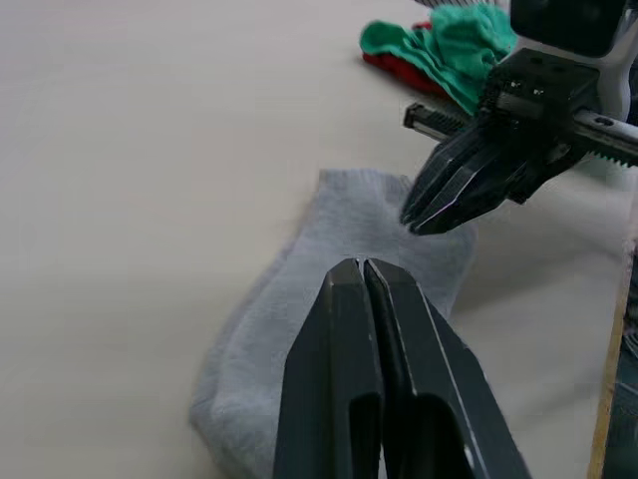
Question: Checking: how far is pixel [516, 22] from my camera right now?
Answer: 164 millimeters

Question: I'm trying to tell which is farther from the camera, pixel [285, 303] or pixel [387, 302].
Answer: pixel [285, 303]

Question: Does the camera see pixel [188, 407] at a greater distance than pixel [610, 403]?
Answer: no

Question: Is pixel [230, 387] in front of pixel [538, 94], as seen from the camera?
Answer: yes

